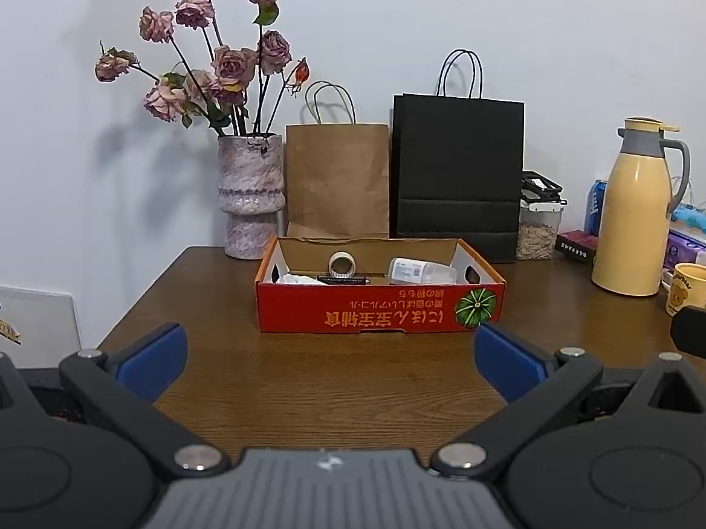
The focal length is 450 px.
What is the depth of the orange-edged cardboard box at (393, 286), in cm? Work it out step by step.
True size ≈ 32.4 cm
Edge pixels: (255, 285), (504, 287)
Size in the image = √((504 - 255)² + (287 - 285)²) = 249 px
Distance from the camera = focal length · true size / size in the image = 450 · 32.4 / 249 = 58.6 cm
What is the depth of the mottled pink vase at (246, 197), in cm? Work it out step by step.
True size ≈ 12.7 cm
Edge pixels: (218, 198), (284, 197)
Size in the image = √((284 - 218)² + (198 - 197)²) = 66 px
Distance from the camera = focal length · true size / size in the image = 450 · 12.7 / 66 = 86.6 cm
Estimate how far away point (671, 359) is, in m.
0.081
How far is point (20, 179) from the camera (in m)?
0.934
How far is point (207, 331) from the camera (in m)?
0.569
